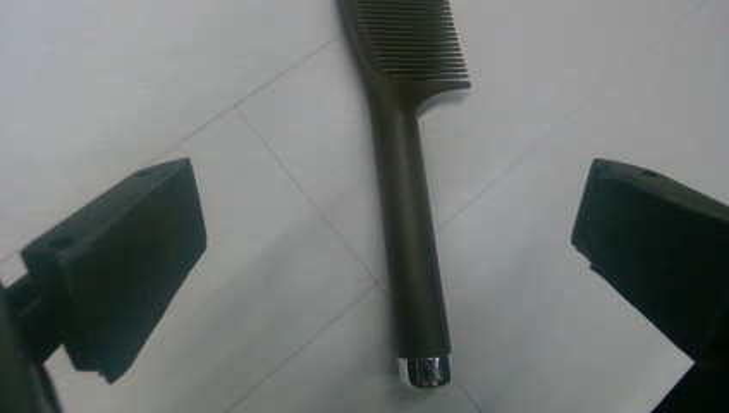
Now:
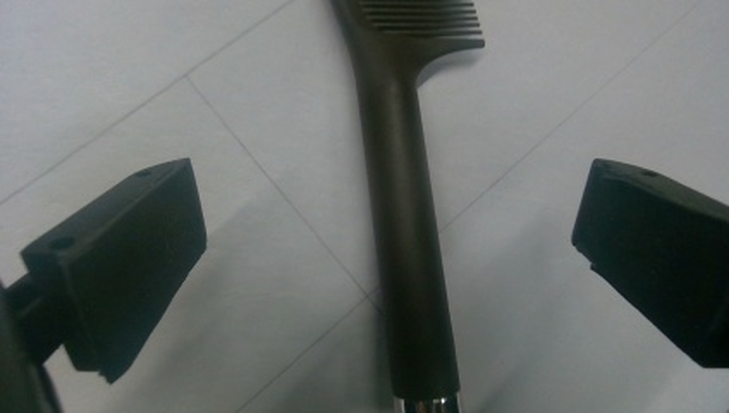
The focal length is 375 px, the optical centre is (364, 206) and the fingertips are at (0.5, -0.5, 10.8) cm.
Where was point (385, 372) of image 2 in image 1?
[391, 342]
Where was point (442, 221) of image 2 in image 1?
[438, 223]
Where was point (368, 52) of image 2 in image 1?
[380, 90]
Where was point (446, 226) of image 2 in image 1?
[441, 227]
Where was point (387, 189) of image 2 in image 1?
[394, 195]
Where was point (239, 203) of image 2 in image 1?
[275, 207]
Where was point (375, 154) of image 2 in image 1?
[385, 168]
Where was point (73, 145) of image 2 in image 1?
[146, 158]
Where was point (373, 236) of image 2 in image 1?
[382, 233]
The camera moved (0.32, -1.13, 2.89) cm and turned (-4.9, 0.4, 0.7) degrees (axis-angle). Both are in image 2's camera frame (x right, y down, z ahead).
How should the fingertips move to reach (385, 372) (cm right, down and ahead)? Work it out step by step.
In image 1: (391, 342)
Lens distortion: small
With the camera's turn undone = (391, 342) rotated by (4.9, -0.4, -0.7) degrees = (389, 306)
Shift in y = 306 - 372 = -66 px
Pixels from centre = 306 - 206 = 100 px
Depth = (focal length * move down - pixels from centre * move ahead) / shift = (375 * (-1.13) - 100 * 2.89) / (-66) = (-423.75 - 289) / (-66) = -712.75 / (-66) = 10.8 cm
Right of the camera = (x - centre x) * depth / focal length = (385 - 364) * 10.8 / 375 = 0.6 cm
Down from the camera = (y - centre y) * depth / focal length = (372 - 206) * 10.8 / 375 = 4.8 cm
From the fingertips = (right, down, depth) - fingertips = (0.6, 4.8, 10.8) - (0.5, -0.5, 10.8) = (0.1, 5.3, 0.0) cm
Would closing now pinch that exact spot? no
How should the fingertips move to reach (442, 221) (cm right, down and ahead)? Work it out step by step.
In image 1: (438, 223)
Lens distortion: small
With the camera's turn undone = (438, 223) rotated by (4.9, -0.4, -0.7) degrees = (435, 190)
Shift in y = 190 - 221 = -31 px
Pixels from centre = 190 - 206 = -16 px
Depth = (focal length * move down - pixels from centre * move ahead) / shift = (375 * (-1.13) - (-16) * 2.89) / (-31) = (-423.75 - (-46.24)) / (-31) = -377.51 / (-31) = 12.2 cm
Right of the camera = (x - centre x) * depth / focal length = (442 - 364) * 12.2 / 375 = 2.5 cm
Down from the camera = (y - centre y) * depth / focal length = (221 - 206) * 12.2 / 375 = 0.5 cm
From the fingertips = (right, down, depth) - fingertips = (2.5, 0.5, 12.2) - (0.5, -0.5, 10.8) = (2.0, 1.0, 1.4) cm
Would closing now pinch that exact spot? maybe
